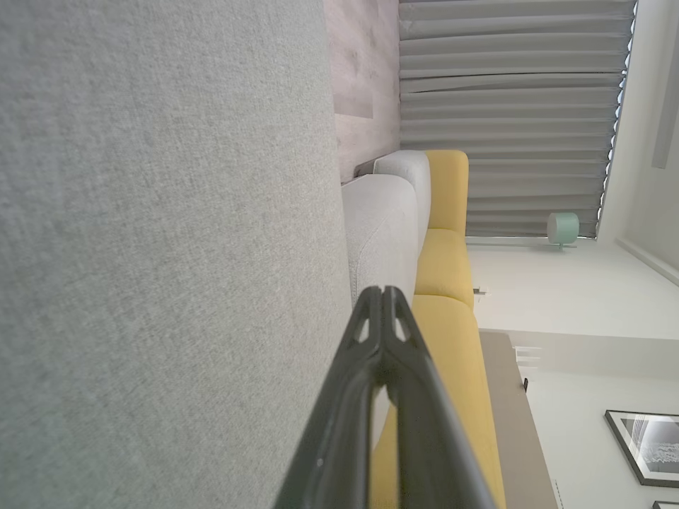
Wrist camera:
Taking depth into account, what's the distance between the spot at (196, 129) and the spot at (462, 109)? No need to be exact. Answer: 3.6 metres
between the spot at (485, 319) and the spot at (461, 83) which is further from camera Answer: The spot at (461, 83)
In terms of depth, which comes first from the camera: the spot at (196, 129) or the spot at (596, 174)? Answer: The spot at (196, 129)
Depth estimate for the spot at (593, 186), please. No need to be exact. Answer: 3.1 metres
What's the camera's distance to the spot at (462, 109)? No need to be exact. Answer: 3.2 metres
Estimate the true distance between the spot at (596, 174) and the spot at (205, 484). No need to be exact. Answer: 4.0 metres
